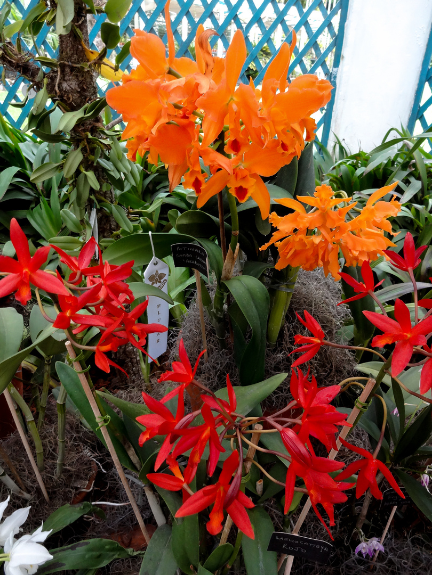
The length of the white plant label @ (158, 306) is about 16 cm.
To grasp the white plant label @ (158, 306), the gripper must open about 3 cm.
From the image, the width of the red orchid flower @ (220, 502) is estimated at 8 cm.
